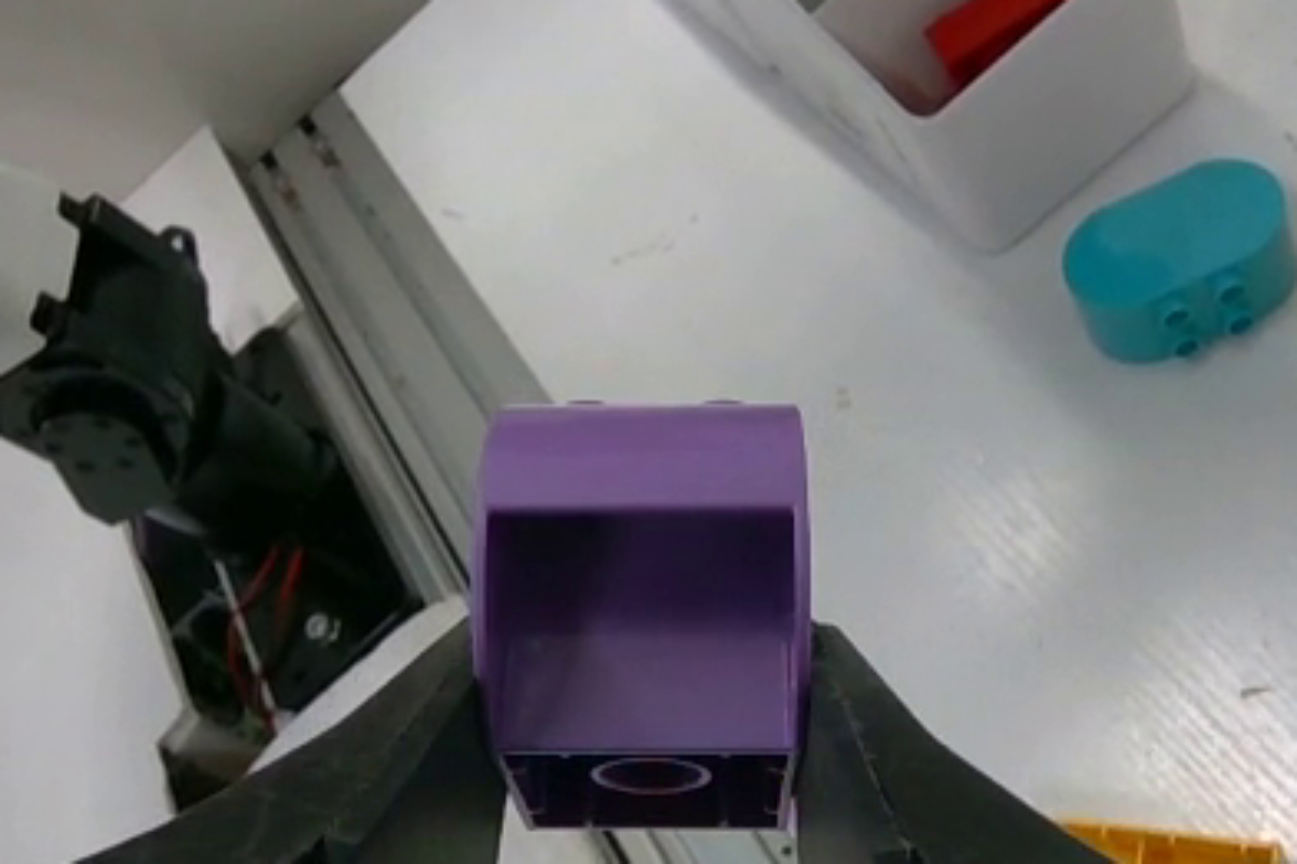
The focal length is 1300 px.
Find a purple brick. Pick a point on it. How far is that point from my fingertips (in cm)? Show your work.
Where the fingertips would meet: pixel (649, 651), depth ≈ 14.9 cm
Purple brick: pixel (643, 577), depth ≈ 12.7 cm
Ahead = object depth - fingertip depth = 12.7 - 14.9 = -2.2 cm
Right of the fingertips ≈ 0.0 cm
Down from the fingertips ≈ -1.0 cm
Straight-line distance = √(ahead² + right² + down²) = √((-2.2)² + 0.0² + (-1.0)²) = 2.4 cm
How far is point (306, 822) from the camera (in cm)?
8.7
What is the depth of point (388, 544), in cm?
51.0
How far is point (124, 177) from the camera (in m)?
0.733
